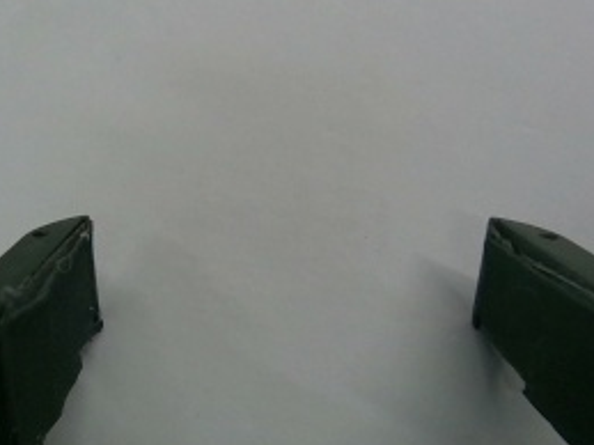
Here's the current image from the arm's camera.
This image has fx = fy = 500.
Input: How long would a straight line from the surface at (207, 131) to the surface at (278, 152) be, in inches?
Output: 0.8 in
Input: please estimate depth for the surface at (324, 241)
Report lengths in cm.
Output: 11.5 cm
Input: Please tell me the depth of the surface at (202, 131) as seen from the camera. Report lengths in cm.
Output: 12.6 cm
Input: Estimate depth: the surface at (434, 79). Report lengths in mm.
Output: 143 mm
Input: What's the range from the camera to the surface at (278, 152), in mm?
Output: 126 mm
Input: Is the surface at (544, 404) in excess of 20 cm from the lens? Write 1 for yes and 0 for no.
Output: 0
